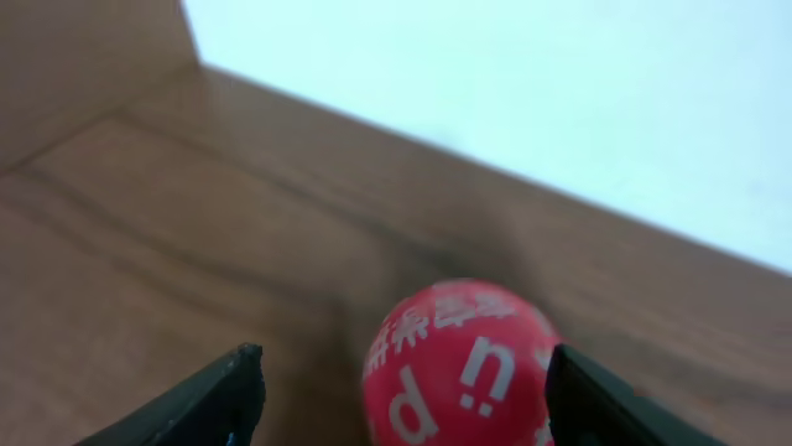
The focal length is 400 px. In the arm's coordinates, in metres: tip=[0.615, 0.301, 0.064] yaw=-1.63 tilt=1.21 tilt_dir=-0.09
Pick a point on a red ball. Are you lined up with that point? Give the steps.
Red ball: at (460, 364)
Where the gripper would land if it went straight down: (394, 376)
Gap right in the picture: about 0.016 m
Gap up in the picture: about 0.001 m
Picture right, in the arm's axes = (cos(yaw), sin(yaw)) = (cos(-1.63), sin(-1.63)) = (-0.059, -0.998)
Picture up, in the arm's axes = (-sin(yaw), cos(yaw)) = (0.998, -0.059)
Move = gap right * picture right + gap up * picture up = 0.016 * (-0.059, -0.998) + 0.001 * (0.998, -0.059) = (0.000, -0.016) m
Target = tip + move = (0.615, 0.301) + (0.000, -0.016) = (0.615, 0.285) m
Distance to move = sqrt(0.000^2 + (-0.016)^2) = 0.016 m
Lined up (within 0.02 m)? 0.016 < 0.02, so yes
